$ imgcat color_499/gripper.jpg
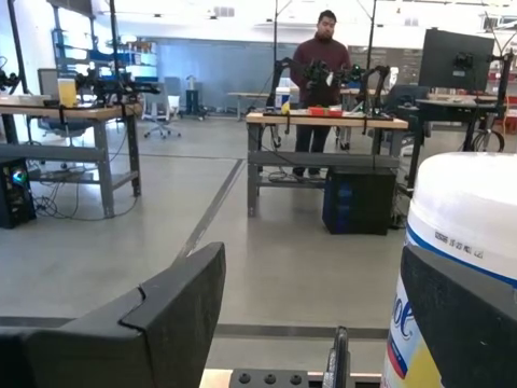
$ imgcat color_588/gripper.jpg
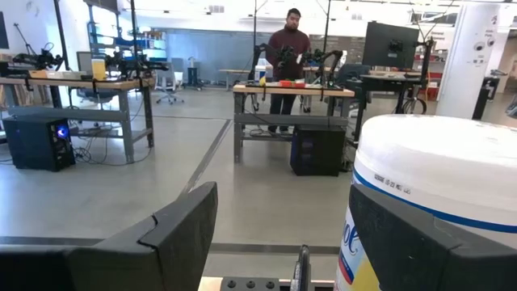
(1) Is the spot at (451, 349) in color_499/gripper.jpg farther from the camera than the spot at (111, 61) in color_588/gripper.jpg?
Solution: no
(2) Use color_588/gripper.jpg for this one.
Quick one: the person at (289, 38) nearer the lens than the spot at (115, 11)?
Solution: yes
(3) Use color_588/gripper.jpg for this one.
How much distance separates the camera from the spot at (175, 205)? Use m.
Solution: 0.08 metres
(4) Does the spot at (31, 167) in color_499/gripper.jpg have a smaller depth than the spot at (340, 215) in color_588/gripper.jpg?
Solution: no
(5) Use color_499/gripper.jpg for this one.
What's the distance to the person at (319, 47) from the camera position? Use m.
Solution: 2.95 metres
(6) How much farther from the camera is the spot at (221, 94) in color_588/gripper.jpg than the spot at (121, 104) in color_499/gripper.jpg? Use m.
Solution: 2.41 metres
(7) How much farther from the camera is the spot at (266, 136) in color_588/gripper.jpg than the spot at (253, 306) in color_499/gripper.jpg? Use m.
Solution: 1.08 metres
